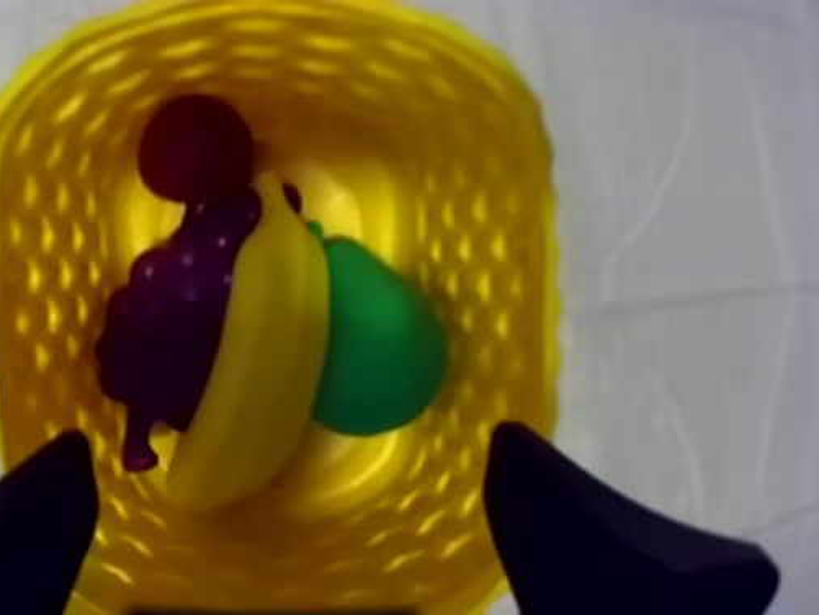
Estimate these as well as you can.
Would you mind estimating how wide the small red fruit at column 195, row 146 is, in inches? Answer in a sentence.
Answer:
The real width of the small red fruit at column 195, row 146 is roughly 1.8 inches.
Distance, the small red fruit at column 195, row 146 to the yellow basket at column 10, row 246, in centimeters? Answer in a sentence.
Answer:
In the real scene, the small red fruit at column 195, row 146 and the yellow basket at column 10, row 246 are separated by 8.0 centimeters, point to point.
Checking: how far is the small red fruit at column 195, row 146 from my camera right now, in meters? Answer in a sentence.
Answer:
The small red fruit at column 195, row 146 lies at roughly 0.231 meters from the camera.
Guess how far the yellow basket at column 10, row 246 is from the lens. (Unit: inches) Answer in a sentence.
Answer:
Relative to the camera, the yellow basket at column 10, row 246 sits at a depth of 7.4 inches.
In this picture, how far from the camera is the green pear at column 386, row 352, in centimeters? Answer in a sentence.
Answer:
From the lens, the green pear at column 386, row 352 is about 23.9 centimeters away.
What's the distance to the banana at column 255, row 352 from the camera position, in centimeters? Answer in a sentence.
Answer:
The banana at column 255, row 352 has a depth from the camera of 21.0 centimeters.
